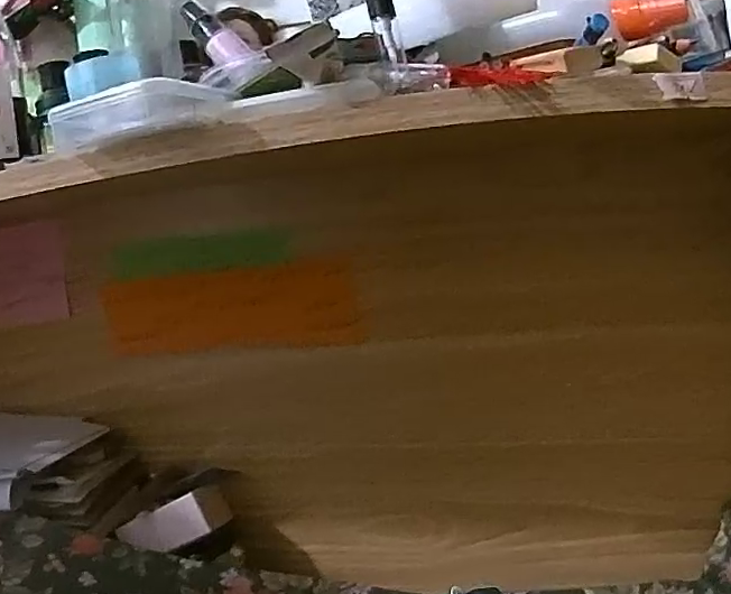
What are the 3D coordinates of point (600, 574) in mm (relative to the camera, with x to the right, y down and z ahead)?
(201, 207, 505)

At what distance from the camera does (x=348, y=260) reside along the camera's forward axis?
1.651 ft

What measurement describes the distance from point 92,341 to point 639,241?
43.5 centimetres

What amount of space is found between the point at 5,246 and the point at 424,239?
34.5cm

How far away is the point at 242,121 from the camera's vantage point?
28.1cm

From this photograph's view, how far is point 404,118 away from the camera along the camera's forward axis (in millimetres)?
277

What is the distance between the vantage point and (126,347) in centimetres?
53.2

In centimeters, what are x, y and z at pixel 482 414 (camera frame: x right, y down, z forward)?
(8.9, 8.3, 50.8)

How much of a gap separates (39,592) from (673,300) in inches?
19.88

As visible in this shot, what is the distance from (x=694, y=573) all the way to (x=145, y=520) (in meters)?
0.45

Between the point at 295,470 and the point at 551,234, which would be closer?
the point at 551,234

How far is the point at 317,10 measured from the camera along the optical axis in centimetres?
40.2

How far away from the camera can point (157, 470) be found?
542mm

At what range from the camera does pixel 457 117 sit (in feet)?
0.90

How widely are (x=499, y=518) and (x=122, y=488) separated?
299 mm

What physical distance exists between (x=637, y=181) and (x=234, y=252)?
30.4 centimetres

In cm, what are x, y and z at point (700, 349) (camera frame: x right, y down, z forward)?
(25.7, 2.8, 48.0)

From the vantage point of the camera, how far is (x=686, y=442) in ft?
1.60

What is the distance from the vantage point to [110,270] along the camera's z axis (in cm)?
52.4

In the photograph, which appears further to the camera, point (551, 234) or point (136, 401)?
point (136, 401)
